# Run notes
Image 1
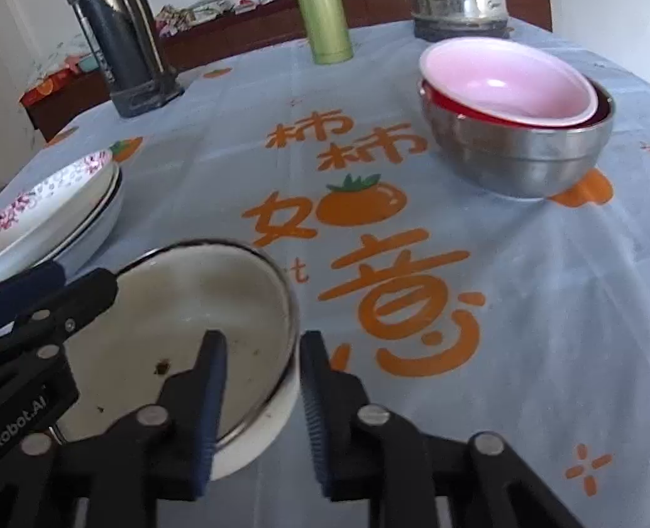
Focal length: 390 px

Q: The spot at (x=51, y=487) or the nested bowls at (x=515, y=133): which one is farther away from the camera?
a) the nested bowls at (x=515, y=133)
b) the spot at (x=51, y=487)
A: a
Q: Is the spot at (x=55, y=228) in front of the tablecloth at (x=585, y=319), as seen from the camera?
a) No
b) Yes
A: a
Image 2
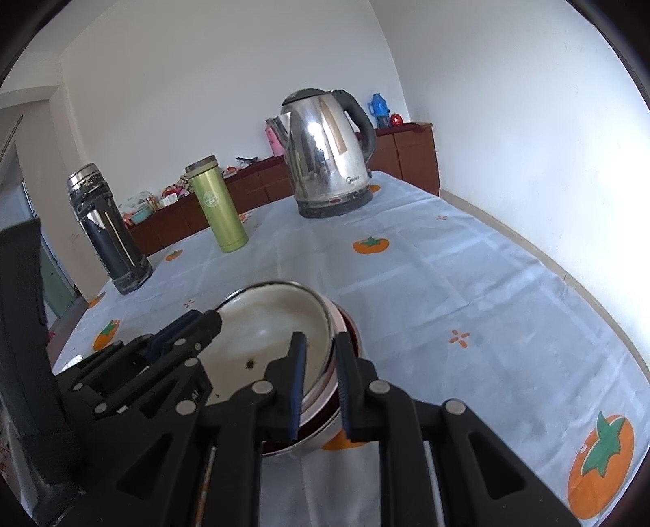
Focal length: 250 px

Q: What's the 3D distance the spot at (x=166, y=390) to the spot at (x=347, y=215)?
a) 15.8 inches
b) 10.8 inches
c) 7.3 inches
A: a
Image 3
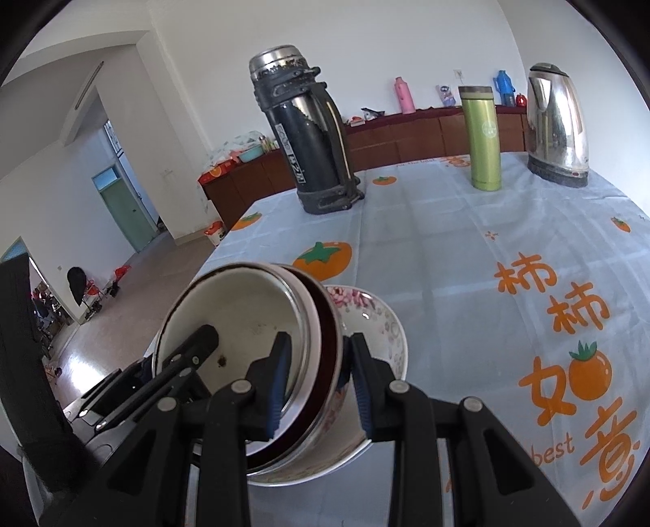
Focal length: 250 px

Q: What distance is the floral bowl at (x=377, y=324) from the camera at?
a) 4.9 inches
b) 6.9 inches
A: b
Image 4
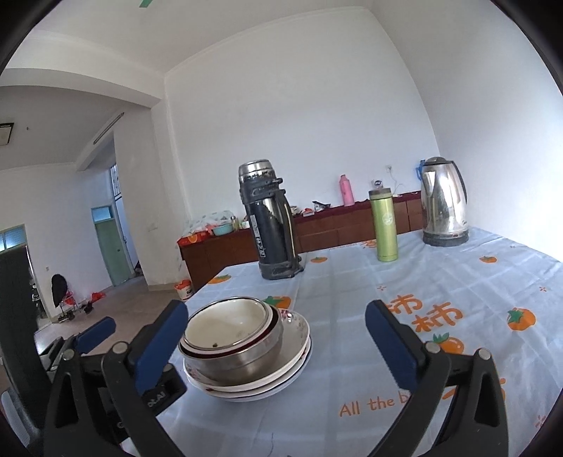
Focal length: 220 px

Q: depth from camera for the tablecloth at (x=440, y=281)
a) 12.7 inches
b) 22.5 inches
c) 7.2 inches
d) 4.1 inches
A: a
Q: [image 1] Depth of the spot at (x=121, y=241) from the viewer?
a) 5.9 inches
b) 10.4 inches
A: b
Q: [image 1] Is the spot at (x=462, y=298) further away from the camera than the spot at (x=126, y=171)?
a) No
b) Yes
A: a
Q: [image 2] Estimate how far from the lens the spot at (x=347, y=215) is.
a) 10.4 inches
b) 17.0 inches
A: b
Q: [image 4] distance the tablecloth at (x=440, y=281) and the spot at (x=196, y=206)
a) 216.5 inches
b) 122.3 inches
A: b
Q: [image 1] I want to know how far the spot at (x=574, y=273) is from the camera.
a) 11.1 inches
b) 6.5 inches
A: b
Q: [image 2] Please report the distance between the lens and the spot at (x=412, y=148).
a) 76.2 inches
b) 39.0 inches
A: a
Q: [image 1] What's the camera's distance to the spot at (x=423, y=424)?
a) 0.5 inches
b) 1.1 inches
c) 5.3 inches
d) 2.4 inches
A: c
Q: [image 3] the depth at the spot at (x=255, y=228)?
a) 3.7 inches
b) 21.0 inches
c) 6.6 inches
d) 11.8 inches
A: b
